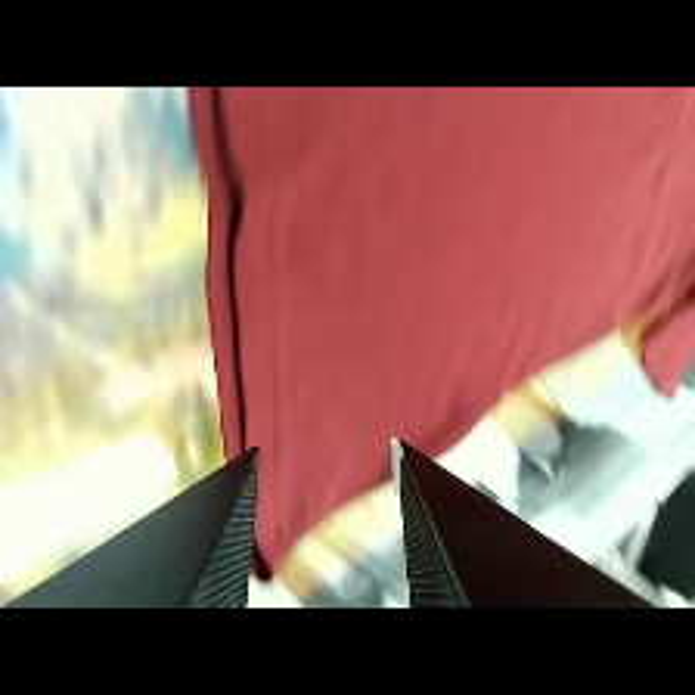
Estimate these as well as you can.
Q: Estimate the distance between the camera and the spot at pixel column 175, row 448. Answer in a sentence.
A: The spot at pixel column 175, row 448 sits about 308 mm away.
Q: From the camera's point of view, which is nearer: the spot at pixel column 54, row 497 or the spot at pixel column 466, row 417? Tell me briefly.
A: The spot at pixel column 54, row 497 is nearer.
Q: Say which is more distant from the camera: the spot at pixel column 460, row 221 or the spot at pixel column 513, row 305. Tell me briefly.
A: The spot at pixel column 513, row 305 is deeper.
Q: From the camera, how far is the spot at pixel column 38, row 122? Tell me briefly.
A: Depth: 214 mm.
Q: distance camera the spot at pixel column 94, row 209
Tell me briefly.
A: Approximately 236 mm.
